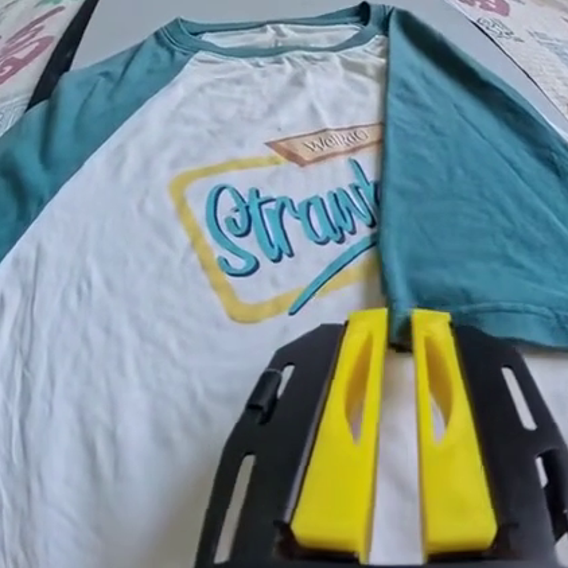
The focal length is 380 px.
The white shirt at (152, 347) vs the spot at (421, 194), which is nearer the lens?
the white shirt at (152, 347)

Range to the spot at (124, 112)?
12.7in

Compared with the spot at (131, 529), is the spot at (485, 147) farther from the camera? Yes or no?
yes

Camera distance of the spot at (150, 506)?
6.9in

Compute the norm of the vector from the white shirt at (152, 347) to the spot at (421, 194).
8.1in

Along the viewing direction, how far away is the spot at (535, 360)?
7.6in

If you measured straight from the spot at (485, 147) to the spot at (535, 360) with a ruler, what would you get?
7.7in

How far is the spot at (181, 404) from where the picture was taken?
7.9in

